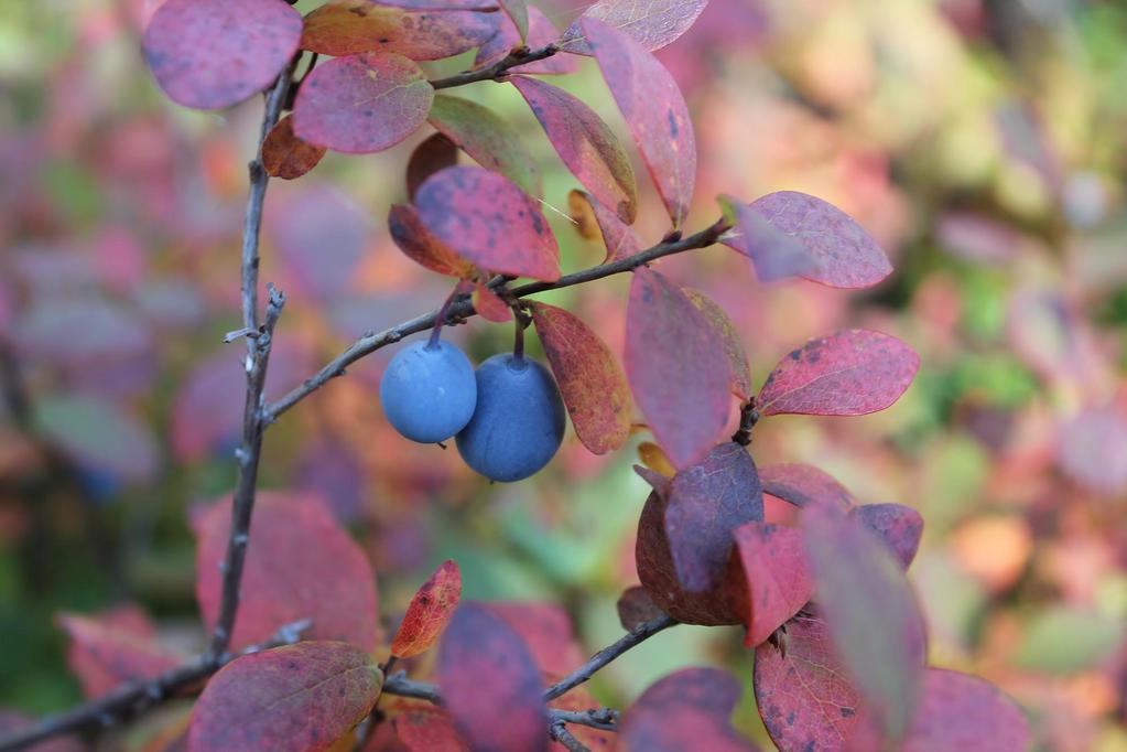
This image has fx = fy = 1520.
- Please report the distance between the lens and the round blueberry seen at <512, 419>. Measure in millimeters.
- About 123 mm
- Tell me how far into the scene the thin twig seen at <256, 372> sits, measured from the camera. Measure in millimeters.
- About 125 mm
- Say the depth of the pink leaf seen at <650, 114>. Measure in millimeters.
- About 113 mm
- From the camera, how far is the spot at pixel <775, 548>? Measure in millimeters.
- About 112 mm
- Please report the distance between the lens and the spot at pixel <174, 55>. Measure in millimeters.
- About 106 mm
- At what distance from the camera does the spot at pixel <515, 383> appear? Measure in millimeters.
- About 124 mm
